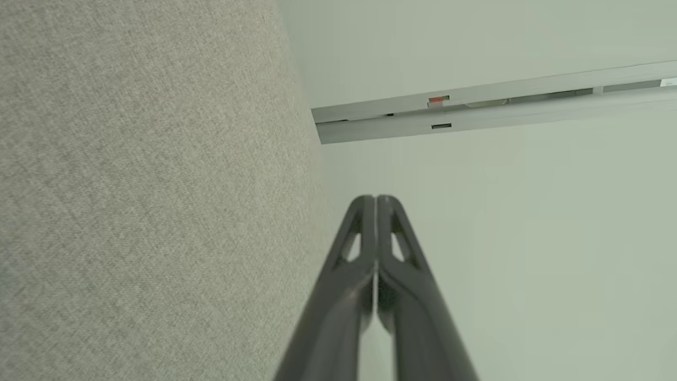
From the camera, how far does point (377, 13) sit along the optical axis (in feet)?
2.047

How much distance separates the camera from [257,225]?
278mm

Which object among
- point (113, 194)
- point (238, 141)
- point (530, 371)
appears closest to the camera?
point (113, 194)

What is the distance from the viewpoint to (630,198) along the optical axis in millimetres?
751

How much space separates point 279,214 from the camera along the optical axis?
1.028ft

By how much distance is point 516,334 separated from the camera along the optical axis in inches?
38.60

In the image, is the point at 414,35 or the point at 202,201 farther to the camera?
the point at 414,35

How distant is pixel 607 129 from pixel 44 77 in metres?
0.791

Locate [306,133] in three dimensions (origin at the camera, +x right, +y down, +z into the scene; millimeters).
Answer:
(-28, -55, 387)

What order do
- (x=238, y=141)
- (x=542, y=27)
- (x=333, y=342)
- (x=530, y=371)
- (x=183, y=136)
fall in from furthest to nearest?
1. (x=530, y=371)
2. (x=542, y=27)
3. (x=238, y=141)
4. (x=183, y=136)
5. (x=333, y=342)

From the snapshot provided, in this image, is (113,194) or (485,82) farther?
(485,82)

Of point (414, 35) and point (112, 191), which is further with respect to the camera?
point (414, 35)

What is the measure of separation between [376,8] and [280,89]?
359 mm

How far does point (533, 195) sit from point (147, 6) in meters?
0.746

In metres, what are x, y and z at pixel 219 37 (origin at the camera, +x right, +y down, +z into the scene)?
(-0.074, -0.096, 0.259)

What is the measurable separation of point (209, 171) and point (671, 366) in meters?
1.306

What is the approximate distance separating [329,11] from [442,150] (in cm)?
31.0

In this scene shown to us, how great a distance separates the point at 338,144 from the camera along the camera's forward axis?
0.766m

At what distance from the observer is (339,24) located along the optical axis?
64.2cm

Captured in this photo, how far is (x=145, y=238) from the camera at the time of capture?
7.40 inches

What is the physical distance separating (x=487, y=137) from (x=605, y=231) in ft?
1.109

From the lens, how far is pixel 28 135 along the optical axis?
0.473ft

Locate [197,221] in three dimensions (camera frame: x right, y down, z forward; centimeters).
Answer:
(-7.4, 1.6, 22.2)
